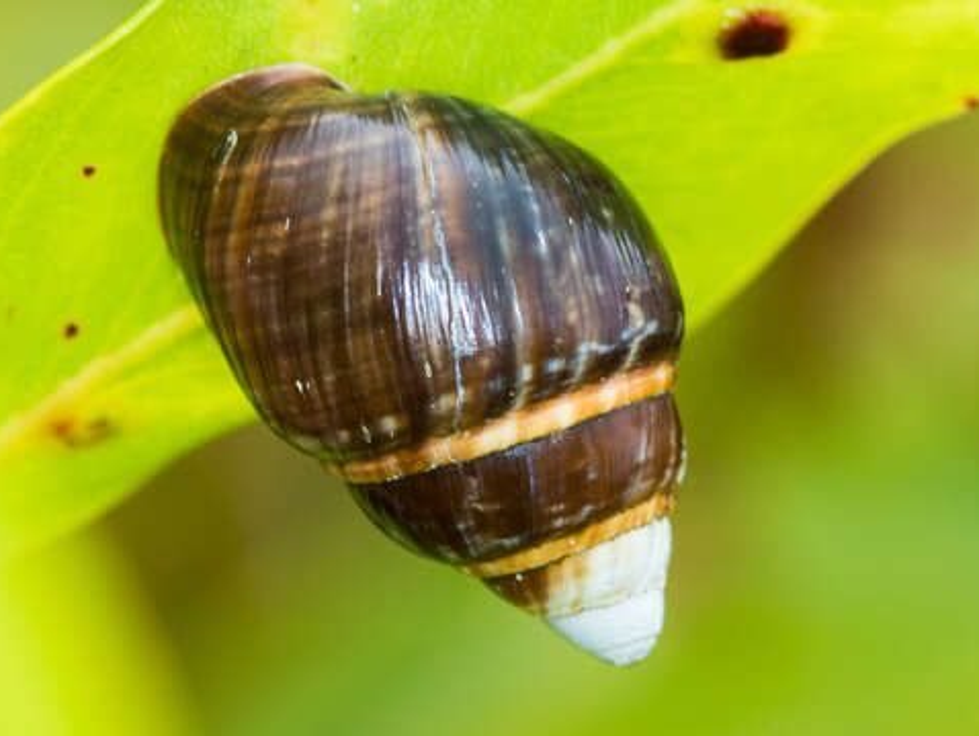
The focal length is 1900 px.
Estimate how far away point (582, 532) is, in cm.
5.5
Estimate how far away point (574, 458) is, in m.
0.054
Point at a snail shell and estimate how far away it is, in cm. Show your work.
Location: (447, 333)
Edge pixels: (222, 87), (664, 583)
Apparent size = √((664 - 222)² + (583 - 87)²) = 664 px
True size ≈ 1.8 cm
Depth = focal length × true size / apparent size = 1900 × 1.8 / 664 = 5.2 cm
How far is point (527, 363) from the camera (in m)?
0.052
